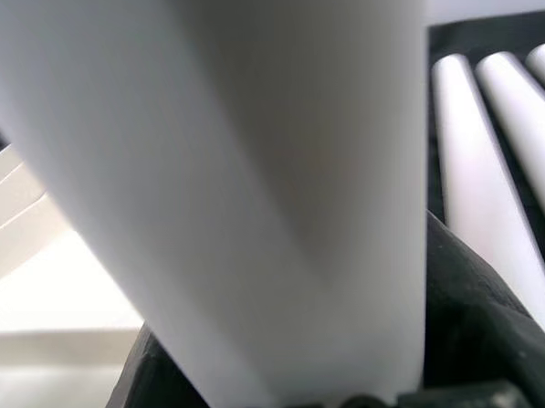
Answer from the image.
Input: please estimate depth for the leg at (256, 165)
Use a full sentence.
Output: The camera sees the leg at (256, 165) at a depth of 0.05 m.
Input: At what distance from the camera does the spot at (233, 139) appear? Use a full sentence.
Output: The camera sees the spot at (233, 139) at a depth of 0.05 m.
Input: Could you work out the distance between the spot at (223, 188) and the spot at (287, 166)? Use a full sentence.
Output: The direct distance between the spot at (223, 188) and the spot at (287, 166) works out to 0.01 m.
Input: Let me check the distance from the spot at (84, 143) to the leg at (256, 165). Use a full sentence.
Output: The actual distance between the spot at (84, 143) and the leg at (256, 165) is close to 0.02 m.
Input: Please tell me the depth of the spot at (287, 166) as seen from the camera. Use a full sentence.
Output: From the viewpoint of this photo, the spot at (287, 166) is 0.05 m away.
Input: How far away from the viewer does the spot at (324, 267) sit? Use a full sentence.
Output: Relative to the camera, the spot at (324, 267) sits at a depth of 0.06 m.
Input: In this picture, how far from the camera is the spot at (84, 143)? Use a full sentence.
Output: By my estimate, the spot at (84, 143) is 0.05 m from the camera.
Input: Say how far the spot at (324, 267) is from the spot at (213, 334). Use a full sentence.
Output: The distance of the spot at (324, 267) from the spot at (213, 334) is about 0.02 m.
